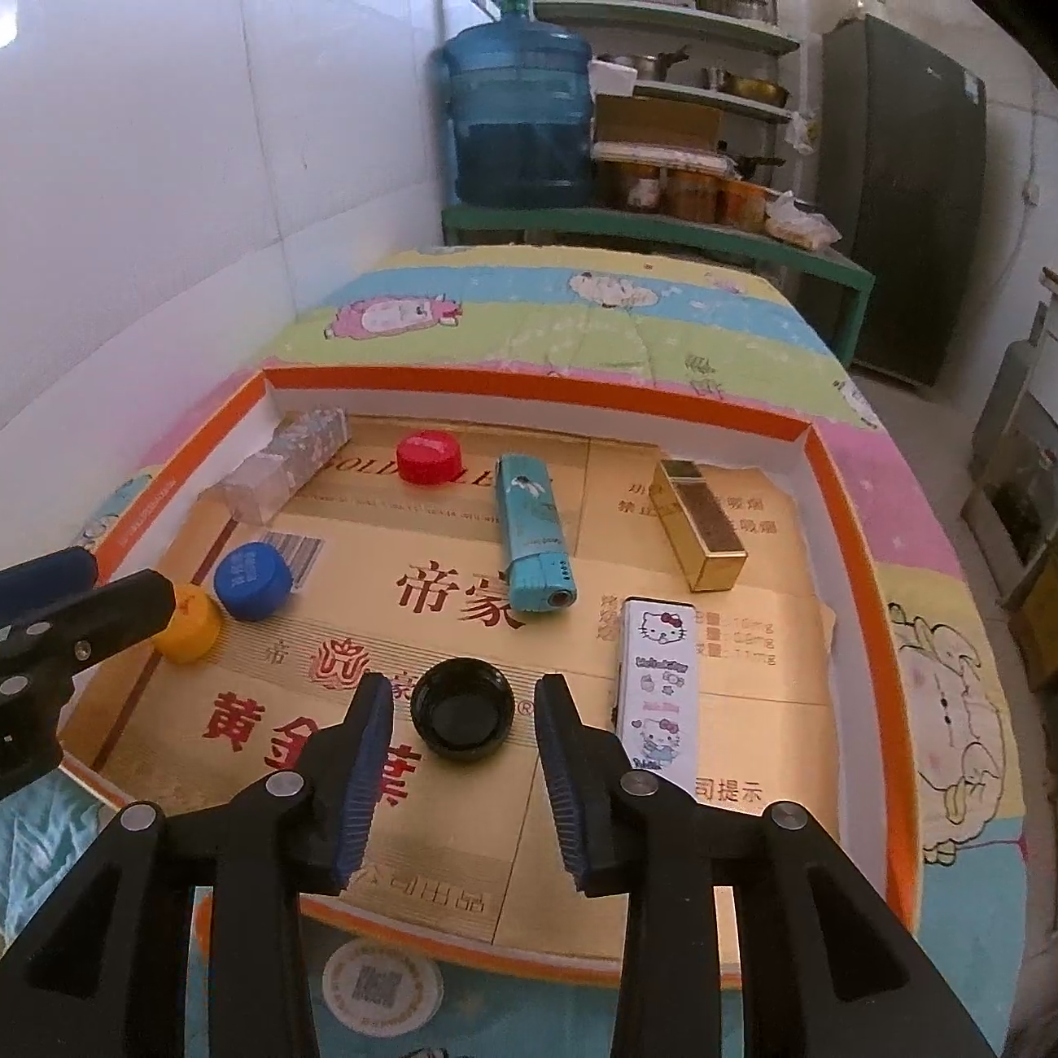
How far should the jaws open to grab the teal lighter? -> ~22 mm.
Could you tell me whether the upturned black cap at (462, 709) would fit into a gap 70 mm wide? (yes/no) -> Yes.
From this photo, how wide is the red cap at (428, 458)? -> ~30 mm.
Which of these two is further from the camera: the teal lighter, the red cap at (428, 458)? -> The red cap.
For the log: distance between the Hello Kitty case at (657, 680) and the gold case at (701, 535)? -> ~59 mm.
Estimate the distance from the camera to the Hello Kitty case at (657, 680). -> ~140 mm.
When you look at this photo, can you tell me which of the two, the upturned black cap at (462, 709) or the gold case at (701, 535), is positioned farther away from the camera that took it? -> The gold case.
